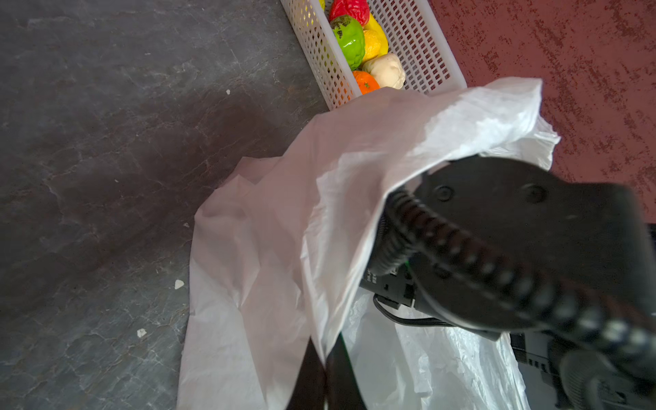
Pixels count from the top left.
Which has the larger distance to the camera, the spot at column 169, row 95 or the spot at column 139, row 320?
Answer: spot at column 169, row 95
Give the depth of the spot at column 390, row 14 relative to the camera. Report lengths in mm. No need to be exact. Just the number.
Answer: 466
Depth estimate for the spot at column 95, row 175, please. Report lengths in mm. No need to be exact. Just the number.
Answer: 238
